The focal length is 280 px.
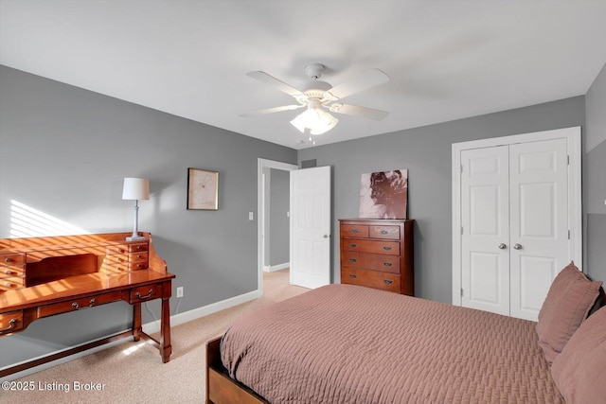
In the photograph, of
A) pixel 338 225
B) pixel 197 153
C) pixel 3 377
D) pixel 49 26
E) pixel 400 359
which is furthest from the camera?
pixel 338 225

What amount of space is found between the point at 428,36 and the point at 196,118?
8.50 ft

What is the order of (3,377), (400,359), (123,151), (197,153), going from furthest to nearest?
(197,153) > (123,151) > (3,377) > (400,359)

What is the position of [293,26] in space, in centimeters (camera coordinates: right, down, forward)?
(-6, -103, 165)

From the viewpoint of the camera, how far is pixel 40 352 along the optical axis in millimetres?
2293

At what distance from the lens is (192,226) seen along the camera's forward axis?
3.38 metres

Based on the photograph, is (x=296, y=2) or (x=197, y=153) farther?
(x=197, y=153)

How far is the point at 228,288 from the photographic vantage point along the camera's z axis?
3762 millimetres

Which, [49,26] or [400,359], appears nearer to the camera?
[400,359]

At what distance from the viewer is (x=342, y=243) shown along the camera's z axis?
12.6ft

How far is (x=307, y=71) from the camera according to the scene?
2104mm

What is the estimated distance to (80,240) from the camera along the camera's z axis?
245 centimetres

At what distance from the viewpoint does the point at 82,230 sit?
2.52m

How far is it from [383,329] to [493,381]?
0.59 metres

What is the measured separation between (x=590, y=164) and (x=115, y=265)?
14.4 feet

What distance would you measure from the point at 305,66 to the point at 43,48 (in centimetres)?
179

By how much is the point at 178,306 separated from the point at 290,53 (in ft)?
9.50

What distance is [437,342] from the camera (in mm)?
1494

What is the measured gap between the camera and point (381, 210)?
394 cm

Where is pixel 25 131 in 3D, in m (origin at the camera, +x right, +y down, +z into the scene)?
(-2.23, -0.56, 2.25)

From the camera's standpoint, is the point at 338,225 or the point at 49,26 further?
the point at 338,225

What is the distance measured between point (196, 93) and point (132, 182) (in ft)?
3.33

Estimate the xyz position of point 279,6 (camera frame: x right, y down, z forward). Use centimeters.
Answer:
(-12, -104, 149)
